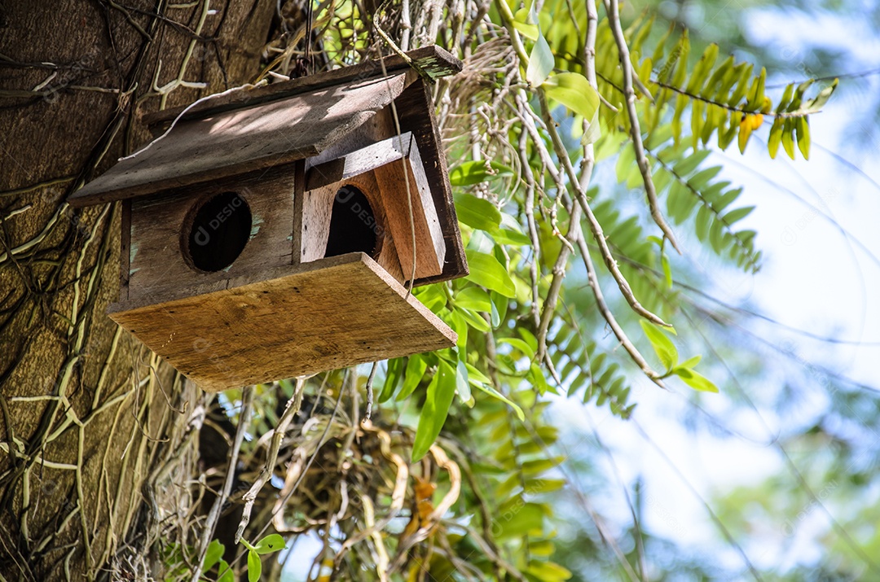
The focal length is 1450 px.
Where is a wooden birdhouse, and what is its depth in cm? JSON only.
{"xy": [289, 226], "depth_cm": 90.3}
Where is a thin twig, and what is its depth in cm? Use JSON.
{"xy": [272, 453], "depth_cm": 105.8}
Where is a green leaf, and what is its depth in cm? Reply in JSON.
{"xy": [433, 409], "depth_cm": 113.5}
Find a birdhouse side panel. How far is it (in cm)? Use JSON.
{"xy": [210, 234], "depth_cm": 99.9}
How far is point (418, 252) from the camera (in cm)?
101.3
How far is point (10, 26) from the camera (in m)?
1.030
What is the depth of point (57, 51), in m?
1.037
